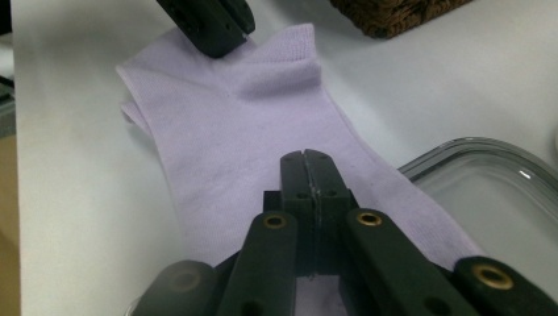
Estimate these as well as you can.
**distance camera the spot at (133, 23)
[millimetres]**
186 millimetres

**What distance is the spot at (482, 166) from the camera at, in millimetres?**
119 millimetres

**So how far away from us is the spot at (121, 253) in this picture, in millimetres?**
114 millimetres

